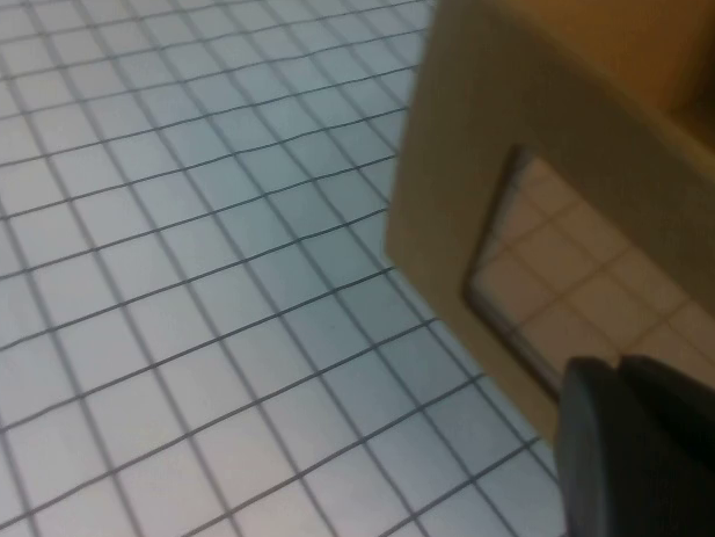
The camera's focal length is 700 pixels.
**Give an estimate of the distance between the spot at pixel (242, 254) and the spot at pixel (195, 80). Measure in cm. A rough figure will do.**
approximately 20 centimeters

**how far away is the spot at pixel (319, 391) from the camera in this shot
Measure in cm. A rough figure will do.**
approximately 40 centimeters

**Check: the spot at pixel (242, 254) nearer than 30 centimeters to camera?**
no

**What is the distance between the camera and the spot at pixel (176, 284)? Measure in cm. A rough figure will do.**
approximately 43 centimeters

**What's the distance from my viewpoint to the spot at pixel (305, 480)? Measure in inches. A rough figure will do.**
approximately 14 inches

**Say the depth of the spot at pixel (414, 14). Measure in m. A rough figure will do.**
approximately 0.71 meters

